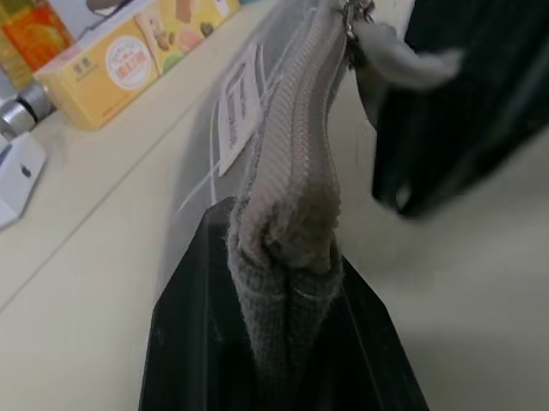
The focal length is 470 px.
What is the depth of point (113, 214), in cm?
27.2
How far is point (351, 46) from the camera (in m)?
0.085
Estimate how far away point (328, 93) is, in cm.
7.6
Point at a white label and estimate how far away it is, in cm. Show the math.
Pixel: (127, 58)
Edges: (129, 35), (129, 90)
Size in pixels = 90 − 35 = 55 px
Physical size ≈ 4.9 cm
Depth = focal length × physical size ÷ size in pixels = 470 × 4.9 ÷ 55 = 41.9 cm
